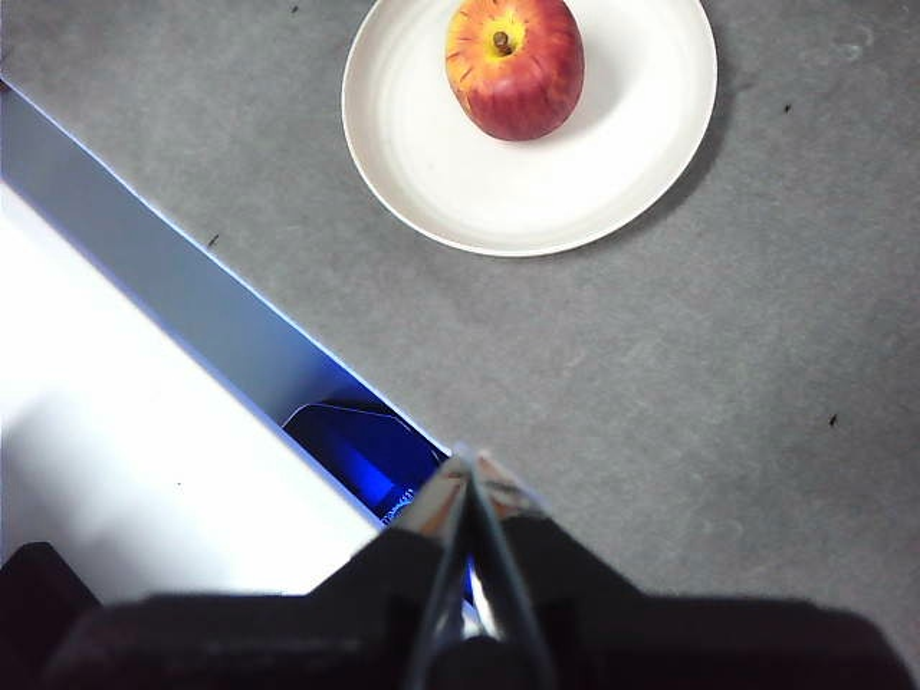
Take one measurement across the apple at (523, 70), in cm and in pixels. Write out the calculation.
Physical span ≈ 6.8 cm
Endpoints: (446, 70), (584, 70)
Span in pixels = 584 - 446 = 138 px
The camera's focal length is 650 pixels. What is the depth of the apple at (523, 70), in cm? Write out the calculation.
Depth = focal length · physical span / span in pixels = 650 · 6.8 / 138 = 32.0 cm
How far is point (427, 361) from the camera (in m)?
0.349
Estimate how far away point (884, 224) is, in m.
0.322
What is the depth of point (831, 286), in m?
0.321
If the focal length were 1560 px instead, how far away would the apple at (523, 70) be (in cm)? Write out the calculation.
Depth = focal length · physical span / span in pixels = 1560 · 6.8 / 138 = 76.9 cm
